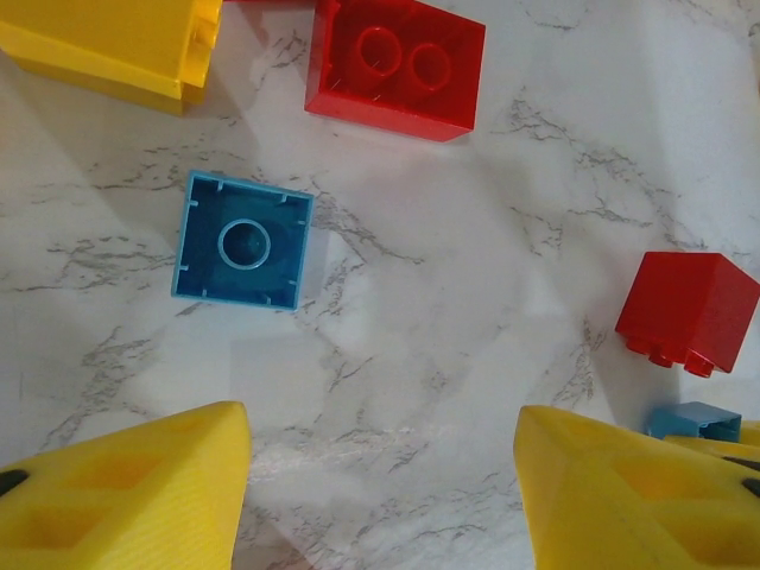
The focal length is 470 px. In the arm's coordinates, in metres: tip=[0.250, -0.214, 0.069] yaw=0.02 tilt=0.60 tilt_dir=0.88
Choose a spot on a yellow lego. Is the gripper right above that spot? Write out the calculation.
Yellow lego: pixel (140, 52)
Where the gripper would land: (308, 361)
Gap right in the picture ~ -0.044 m
Gap up in the picture ~ 0.078 m
Picture right, in the arm's axes = (cos(yaw), sin(yaw)) = (cos(0.02), sin(0.02)) = (1.000, 0.020)
Picture up, in the arm's axes = (-sin(yaw), cos(yaw)) = (-0.020, 1.000)
Move = gap right * picture right + gap up * picture up = -0.044 * (1.000, 0.020) + 0.078 * (-0.020, 1.000) = (-0.046, 0.077) m
Target = tip + move = (0.250, -0.214) + (-0.046, 0.077) = (0.204, -0.137) m
Distance to move = sqrt((-0.046)**2 + 0.077**2) = 0.090 m
Lined up (within 0.02 m)? 0.090 >= 0.02, so no
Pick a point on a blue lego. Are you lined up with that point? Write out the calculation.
Blue lego: pixel (244, 234)
Where the gripper would land: (308, 361)
Gap right in the picture ~ -0.022 m
Gap up in the picture ~ 0.039 m
Picture right, in the arm's axes = (cos(yaw), sin(yaw)) = (cos(0.02), sin(0.02)) = (1.000, 0.020)
Picture up, in the arm's axes = (-sin(yaw), cos(yaw)) = (-0.020, 1.000)
Move = gap right * picture right + gap up * picture up = -0.022 * (1.000, 0.020) + 0.039 * (-0.020, 1.000) = (-0.023, 0.039) m
Target = tip + move = (0.250, -0.214) + (-0.023, 0.039) = (0.227, -0.175) m
Distance to move = sqrt((-0.023)**2 + 0.039**2) = 0.045 m
Lined up (within 0.02 m)? 0.045 >= 0.02, so no
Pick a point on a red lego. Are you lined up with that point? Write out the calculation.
Red lego: pixel (690, 305)
Where the gripper would land: (308, 361)
Gap right in the picture ~ 0.139 m
Gap up in the picture ~ 0.016 m
Picture right, in the arm's axes = (cos(yaw), sin(yaw)) = (cos(0.02), sin(0.02)) = (1.000, 0.020)
Picture up, in the arm's axes = (-sin(yaw), cos(yaw)) = (-0.020, 1.000)
Move = gap right * picture right + gap up * picture up = 0.139 * (1.000, 0.020) + 0.016 * (-0.020, 1.000) = (0.139, 0.019) m
Target = tip + move = (0.250, -0.214) + (0.139, 0.019) = (0.389, -0.195) m
Distance to move = sqrt(0.139**2 + 0.019**2) = 0.140 m
Lined up (within 0.02 m)? 0.140 >= 0.02, so no
